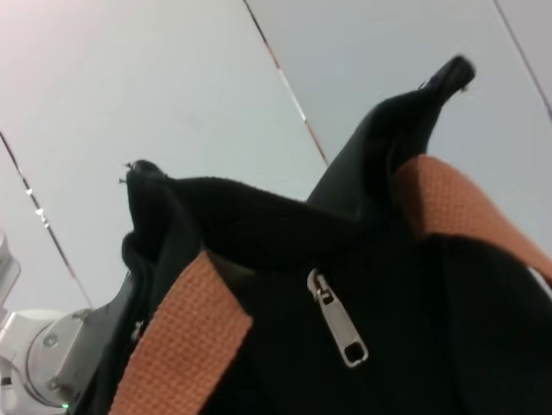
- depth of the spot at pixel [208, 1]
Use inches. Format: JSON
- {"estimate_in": 37.7}
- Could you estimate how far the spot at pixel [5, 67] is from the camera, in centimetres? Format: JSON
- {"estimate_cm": 83.2}
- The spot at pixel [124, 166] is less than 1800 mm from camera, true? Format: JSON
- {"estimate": true}
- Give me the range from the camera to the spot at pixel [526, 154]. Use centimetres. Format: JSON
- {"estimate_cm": 65.9}
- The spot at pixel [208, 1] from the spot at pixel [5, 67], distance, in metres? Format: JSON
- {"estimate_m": 0.317}
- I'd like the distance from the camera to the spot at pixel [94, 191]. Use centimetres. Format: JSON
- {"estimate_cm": 83.9}
